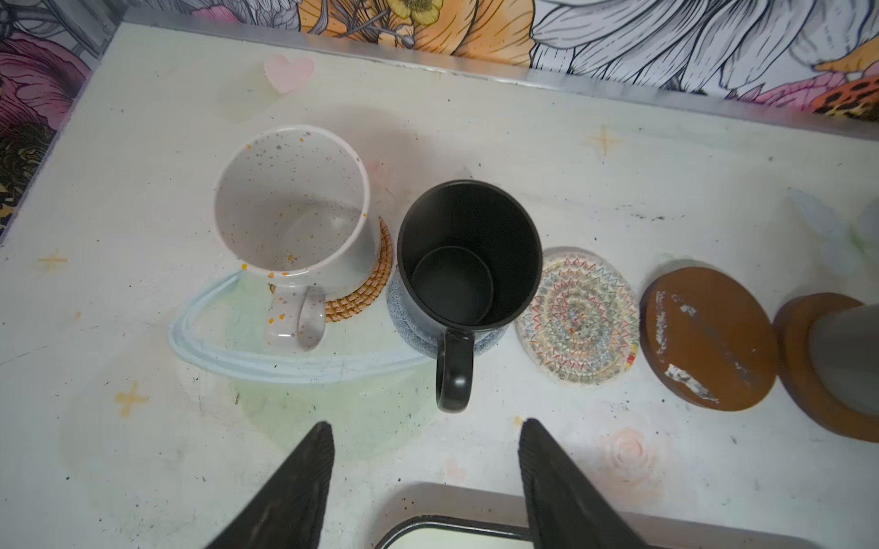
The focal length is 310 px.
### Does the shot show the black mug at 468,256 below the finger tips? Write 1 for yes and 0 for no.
0

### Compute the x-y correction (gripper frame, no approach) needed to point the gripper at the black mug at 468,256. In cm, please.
4 cm right; 3 cm down

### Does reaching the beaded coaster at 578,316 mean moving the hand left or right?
Right

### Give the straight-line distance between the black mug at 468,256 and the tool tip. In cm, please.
19 cm

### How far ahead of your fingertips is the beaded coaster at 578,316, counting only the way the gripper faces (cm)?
15 cm

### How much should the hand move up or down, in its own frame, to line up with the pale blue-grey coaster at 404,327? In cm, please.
7 cm down

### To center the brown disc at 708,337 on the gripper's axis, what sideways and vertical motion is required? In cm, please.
23 cm right; 8 cm down

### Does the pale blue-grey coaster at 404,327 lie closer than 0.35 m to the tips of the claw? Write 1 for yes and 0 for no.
1

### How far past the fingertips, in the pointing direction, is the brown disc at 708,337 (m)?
0.14 m

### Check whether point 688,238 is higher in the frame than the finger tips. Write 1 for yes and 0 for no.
1

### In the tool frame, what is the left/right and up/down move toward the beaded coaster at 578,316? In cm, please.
13 cm right; 6 cm down

